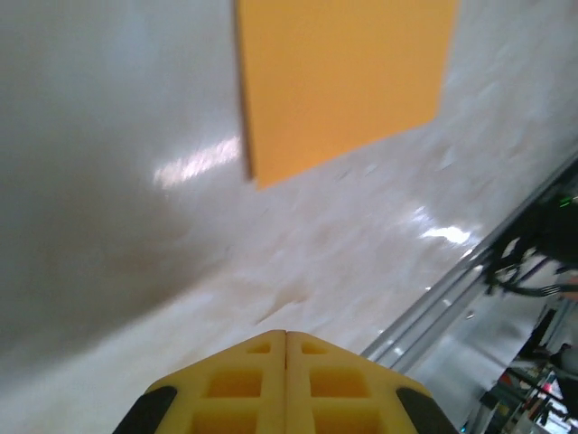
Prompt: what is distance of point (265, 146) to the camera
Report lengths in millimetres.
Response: Roughly 101 mm

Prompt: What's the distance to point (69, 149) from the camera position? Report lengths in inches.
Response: Roughly 2.8 in

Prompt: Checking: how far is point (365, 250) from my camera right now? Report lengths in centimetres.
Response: Roughly 16.2 cm

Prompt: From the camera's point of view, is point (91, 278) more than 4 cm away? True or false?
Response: True

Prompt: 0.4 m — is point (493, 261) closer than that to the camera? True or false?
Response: True

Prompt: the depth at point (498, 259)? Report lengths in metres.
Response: Roughly 0.316 m

